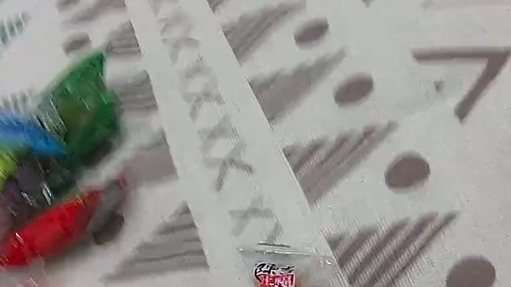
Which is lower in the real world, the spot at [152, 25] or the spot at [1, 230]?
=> It's the spot at [152, 25].
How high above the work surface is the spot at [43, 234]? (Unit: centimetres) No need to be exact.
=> It's 2 cm up.
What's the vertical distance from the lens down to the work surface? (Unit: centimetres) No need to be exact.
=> The camera is at 17 cm.
